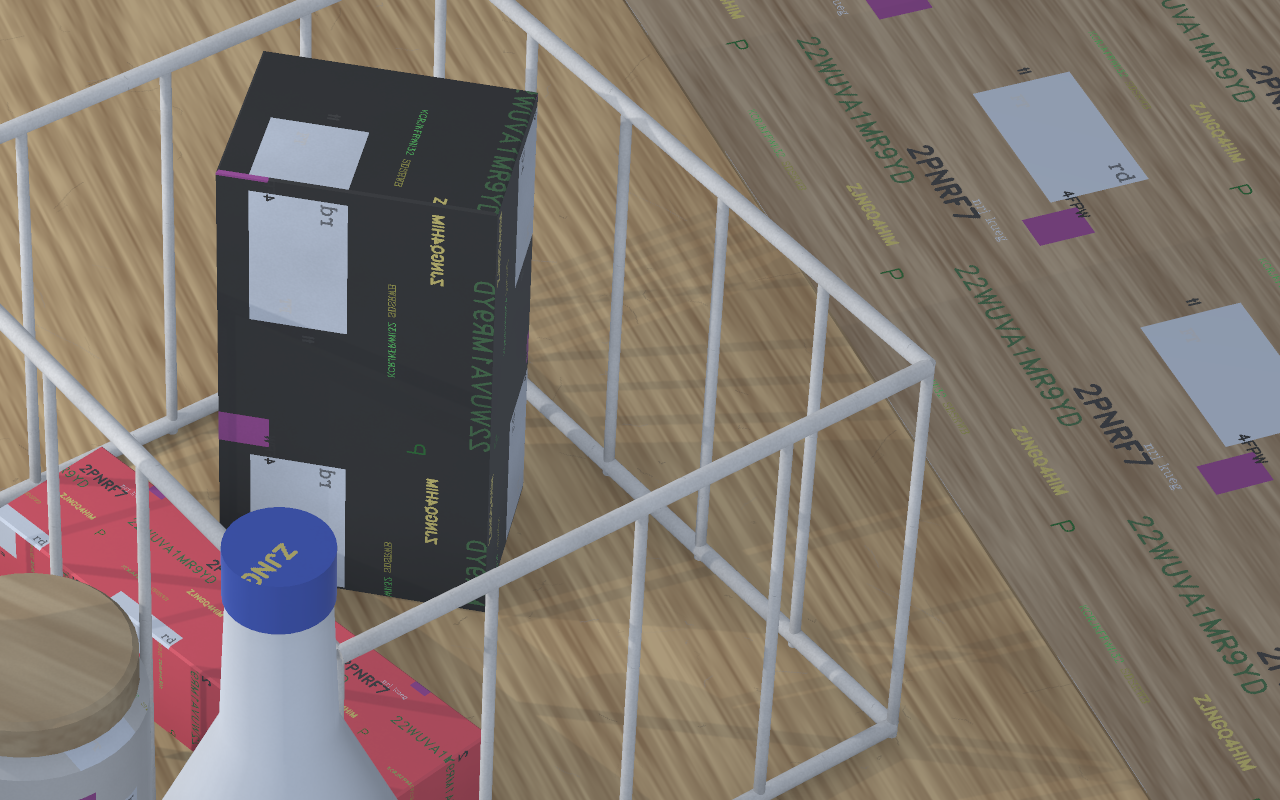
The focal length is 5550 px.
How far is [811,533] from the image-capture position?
6.175 feet

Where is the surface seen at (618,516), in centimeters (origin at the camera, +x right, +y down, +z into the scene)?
(-0.6, 3.5, 164.6)

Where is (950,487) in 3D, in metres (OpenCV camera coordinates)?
(0.163, 0.046, 2.916)

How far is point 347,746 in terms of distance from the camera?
1.47m

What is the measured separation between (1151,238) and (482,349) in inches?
53.12

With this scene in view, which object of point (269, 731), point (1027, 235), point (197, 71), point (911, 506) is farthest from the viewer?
point (1027, 235)

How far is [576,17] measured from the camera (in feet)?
6.85

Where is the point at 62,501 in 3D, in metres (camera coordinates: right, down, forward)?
(-0.189, 0.033, 1.820)

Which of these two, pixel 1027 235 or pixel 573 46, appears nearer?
pixel 573 46

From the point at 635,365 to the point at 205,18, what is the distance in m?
0.25

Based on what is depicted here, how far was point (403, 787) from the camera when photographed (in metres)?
1.73

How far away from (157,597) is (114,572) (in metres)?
0.02

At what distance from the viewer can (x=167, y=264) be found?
185.5cm

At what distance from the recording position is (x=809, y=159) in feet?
10.21

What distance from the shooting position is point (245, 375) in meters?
1.80

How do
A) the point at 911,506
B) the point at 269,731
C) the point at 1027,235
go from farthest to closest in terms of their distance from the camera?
the point at 1027,235 → the point at 911,506 → the point at 269,731

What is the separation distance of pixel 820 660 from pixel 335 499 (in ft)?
0.55

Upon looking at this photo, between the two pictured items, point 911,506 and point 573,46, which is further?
point 573,46

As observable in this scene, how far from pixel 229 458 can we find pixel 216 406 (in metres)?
0.09

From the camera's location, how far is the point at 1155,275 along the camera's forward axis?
10.010 ft

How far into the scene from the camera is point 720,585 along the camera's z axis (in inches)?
73.28

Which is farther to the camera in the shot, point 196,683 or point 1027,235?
point 1027,235

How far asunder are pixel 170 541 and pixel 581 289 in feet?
0.74
